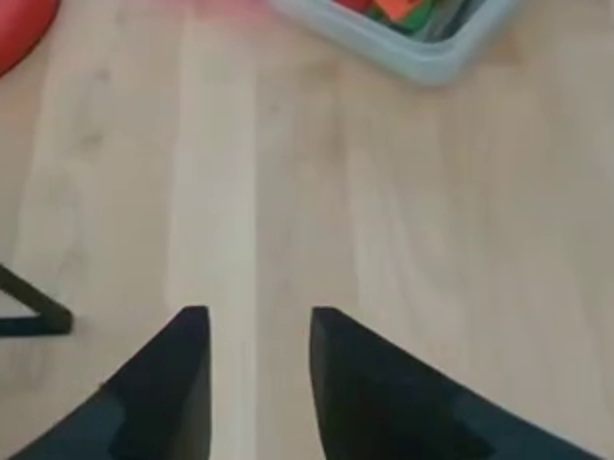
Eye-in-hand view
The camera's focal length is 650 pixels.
> Farther one, the spot at pixel (141, 327) or the spot at pixel (81, 51)? Tell me briefly.
The spot at pixel (81, 51), by depth.
> From where this photo was taken, how far away is the spot at pixel (151, 47)? Answer in a sentence.
Its depth is about 40 cm.
> Tell me which of the spot at pixel (409, 239) and the spot at pixel (187, 367) sits nearer to the lens. Answer in a sentence.
The spot at pixel (187, 367) is closest.
> How distant is the spot at pixel (123, 125) from the spot at pixel (151, 47)? Tell me briefly.
Approximately 6 cm.
> How far would I have to move to get from the spot at pixel (81, 51) to the spot at pixel (409, 239) in a straight line? Tell me briefly.
Roughly 25 cm.
